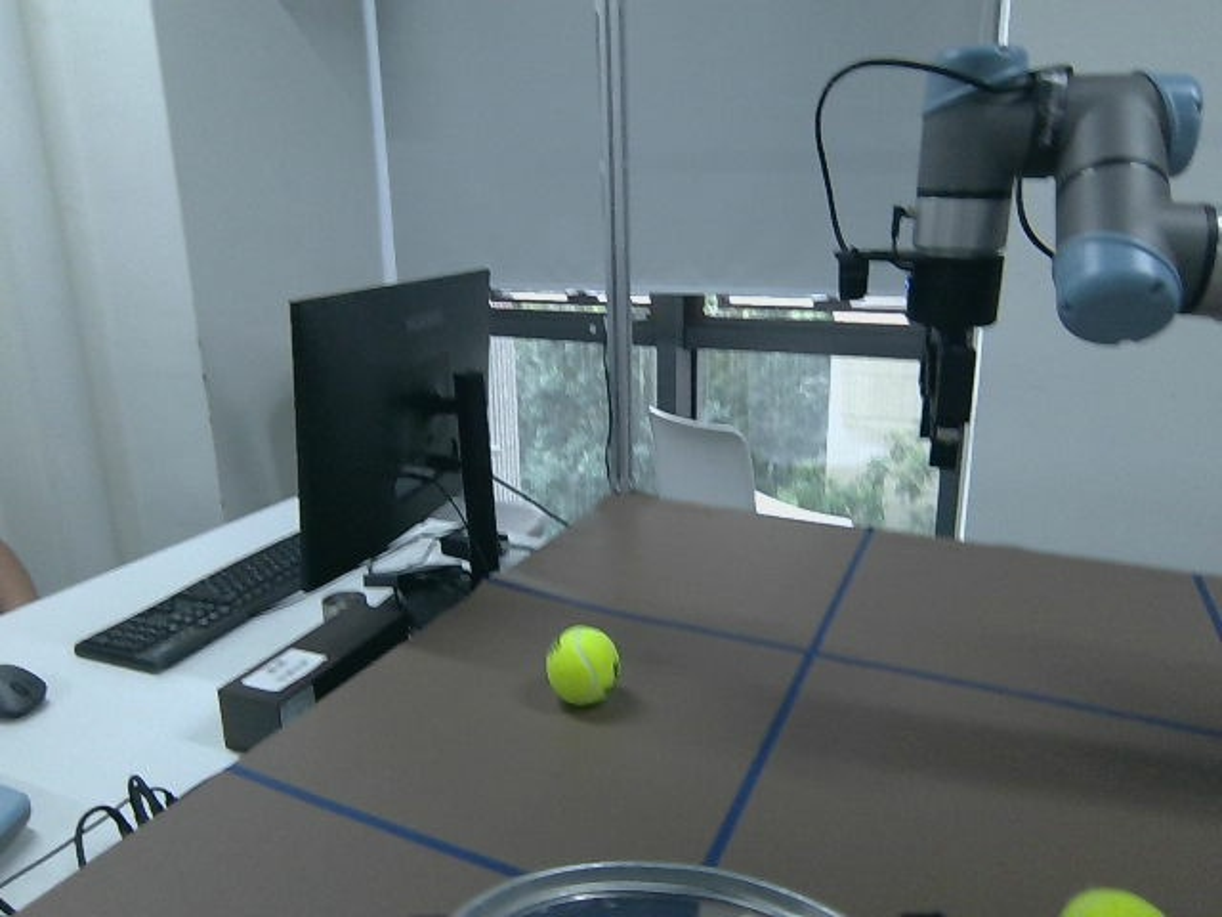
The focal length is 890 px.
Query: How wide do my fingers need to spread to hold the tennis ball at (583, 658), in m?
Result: roughly 0.06 m
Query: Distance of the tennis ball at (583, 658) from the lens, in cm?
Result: roughly 77 cm
